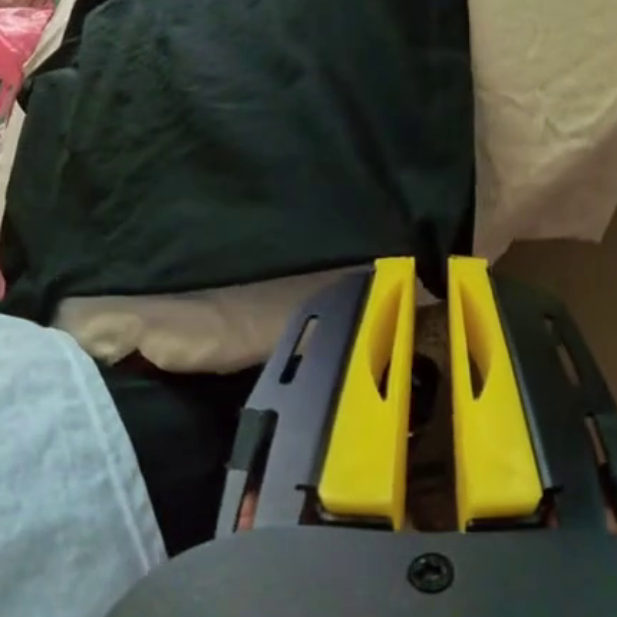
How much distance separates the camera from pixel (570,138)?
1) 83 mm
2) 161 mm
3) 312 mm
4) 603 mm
2
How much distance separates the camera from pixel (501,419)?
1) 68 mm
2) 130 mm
1
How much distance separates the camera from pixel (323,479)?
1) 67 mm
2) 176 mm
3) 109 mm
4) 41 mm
1
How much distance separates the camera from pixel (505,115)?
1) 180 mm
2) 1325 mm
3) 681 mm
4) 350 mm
1
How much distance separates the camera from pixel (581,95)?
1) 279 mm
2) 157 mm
2
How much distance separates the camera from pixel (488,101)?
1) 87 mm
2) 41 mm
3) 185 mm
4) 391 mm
3
